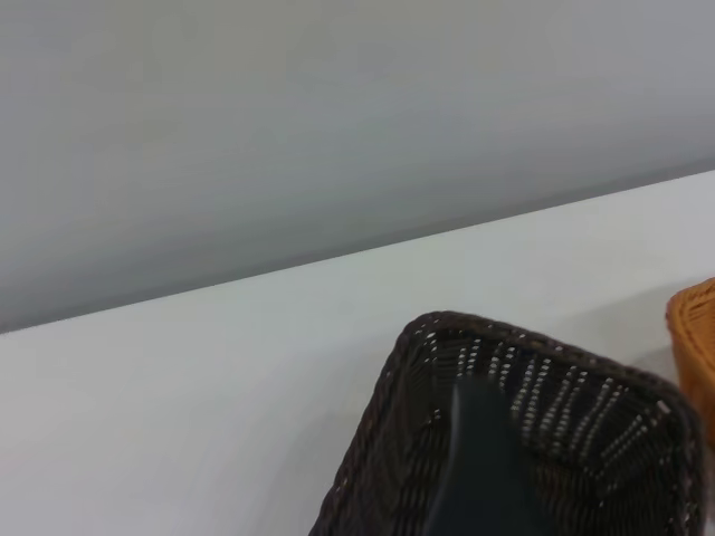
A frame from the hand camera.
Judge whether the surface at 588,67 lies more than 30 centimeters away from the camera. yes
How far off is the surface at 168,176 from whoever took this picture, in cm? 63 centimeters
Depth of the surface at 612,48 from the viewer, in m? 0.68 meters
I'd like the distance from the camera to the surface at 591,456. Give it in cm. 50 centimeters
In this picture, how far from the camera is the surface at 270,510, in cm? 50 centimeters
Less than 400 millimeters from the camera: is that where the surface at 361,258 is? no
